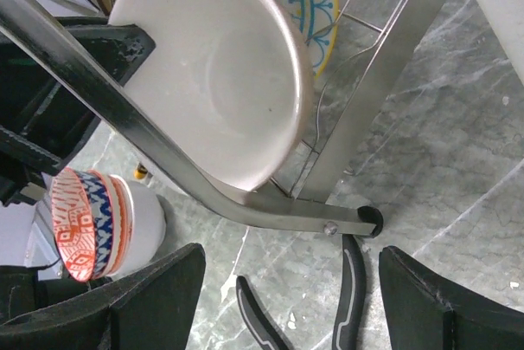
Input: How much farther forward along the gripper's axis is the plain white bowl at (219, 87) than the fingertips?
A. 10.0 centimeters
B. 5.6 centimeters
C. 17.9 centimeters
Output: A. 10.0 centimeters
